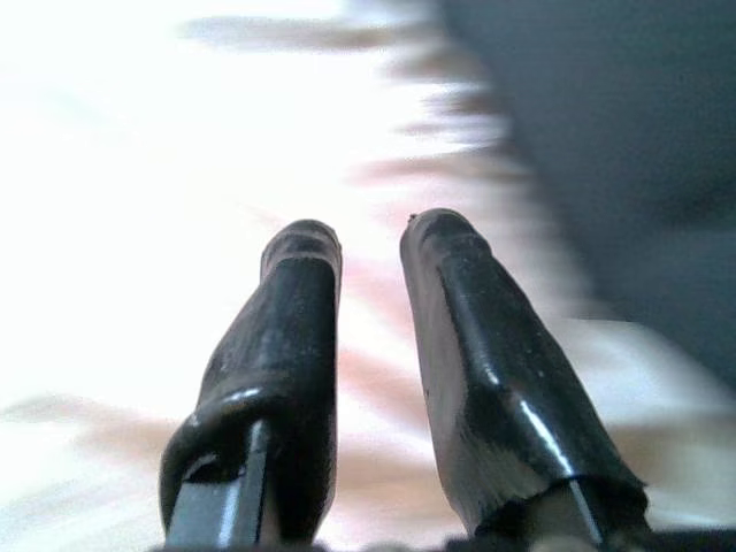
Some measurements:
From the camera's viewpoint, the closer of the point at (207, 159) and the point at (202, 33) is the point at (207, 159).
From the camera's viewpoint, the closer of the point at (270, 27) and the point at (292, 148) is the point at (292, 148).
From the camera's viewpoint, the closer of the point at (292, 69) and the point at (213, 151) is the point at (213, 151).
